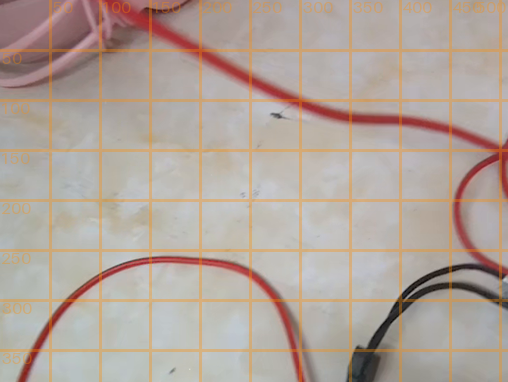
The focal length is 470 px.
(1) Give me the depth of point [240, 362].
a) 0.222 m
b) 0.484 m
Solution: a)
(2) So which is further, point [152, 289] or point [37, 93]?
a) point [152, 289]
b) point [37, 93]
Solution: b)
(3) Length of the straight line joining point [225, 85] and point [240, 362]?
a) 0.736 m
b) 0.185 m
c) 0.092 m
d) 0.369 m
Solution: b)
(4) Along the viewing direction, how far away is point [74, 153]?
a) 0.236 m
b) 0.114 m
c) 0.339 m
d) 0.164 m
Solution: c)
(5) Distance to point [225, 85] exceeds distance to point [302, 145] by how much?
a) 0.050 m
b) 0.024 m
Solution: a)
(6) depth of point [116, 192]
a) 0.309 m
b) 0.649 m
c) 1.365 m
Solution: a)
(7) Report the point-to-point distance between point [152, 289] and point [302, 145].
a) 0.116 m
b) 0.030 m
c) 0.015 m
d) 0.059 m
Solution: a)
